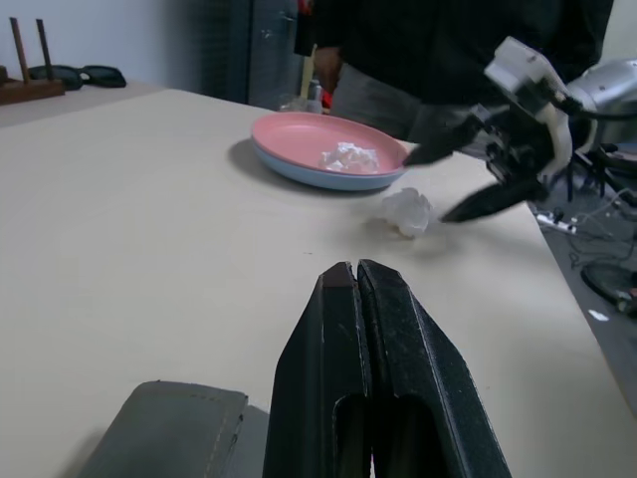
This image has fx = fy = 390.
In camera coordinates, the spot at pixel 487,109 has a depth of 33.6 centimetres.
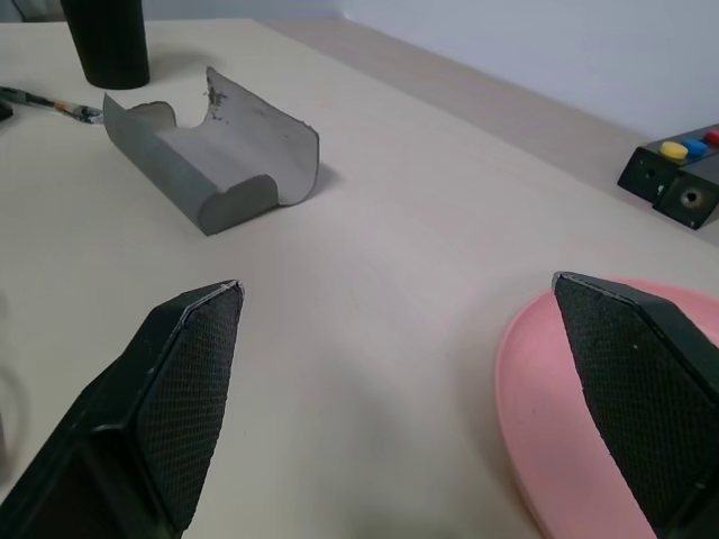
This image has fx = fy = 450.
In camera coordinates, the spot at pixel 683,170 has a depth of 38.5 centimetres.
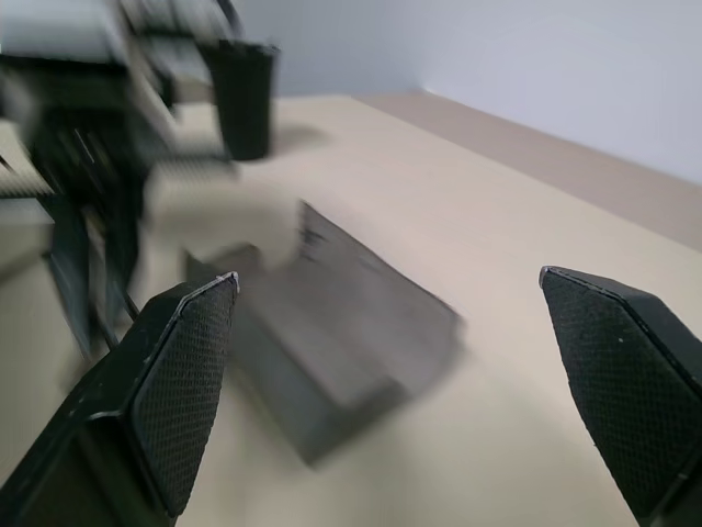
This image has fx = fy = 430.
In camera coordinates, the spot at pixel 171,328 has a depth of 7.0 centimetres.
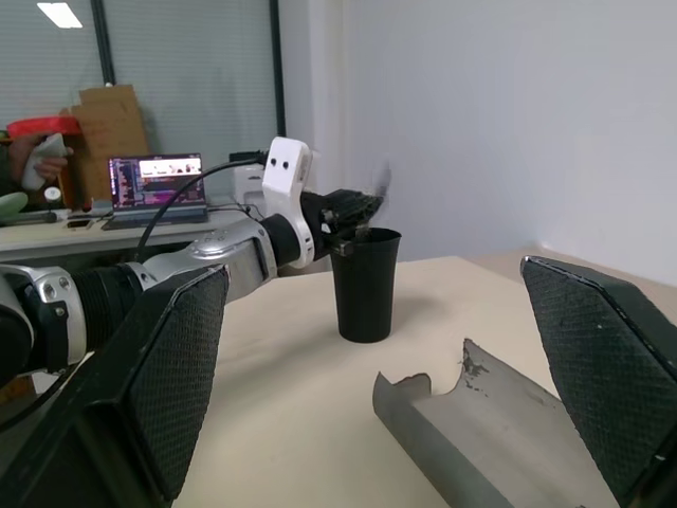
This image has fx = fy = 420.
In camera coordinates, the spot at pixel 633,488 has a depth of 6.5 centimetres.
